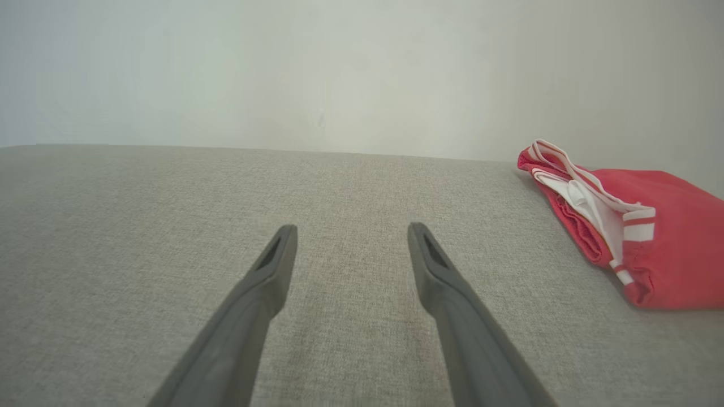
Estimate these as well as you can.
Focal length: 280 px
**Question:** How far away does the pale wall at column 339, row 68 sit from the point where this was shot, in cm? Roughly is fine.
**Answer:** 44 cm.

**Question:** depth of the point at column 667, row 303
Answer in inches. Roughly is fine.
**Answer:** 6 in.

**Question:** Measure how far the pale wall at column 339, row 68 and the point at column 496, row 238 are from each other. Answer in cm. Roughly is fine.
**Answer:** 38 cm.

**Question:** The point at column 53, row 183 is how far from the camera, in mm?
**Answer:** 254 mm.

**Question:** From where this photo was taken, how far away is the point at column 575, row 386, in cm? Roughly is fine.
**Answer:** 12 cm.

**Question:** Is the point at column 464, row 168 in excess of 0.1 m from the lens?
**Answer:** Yes.

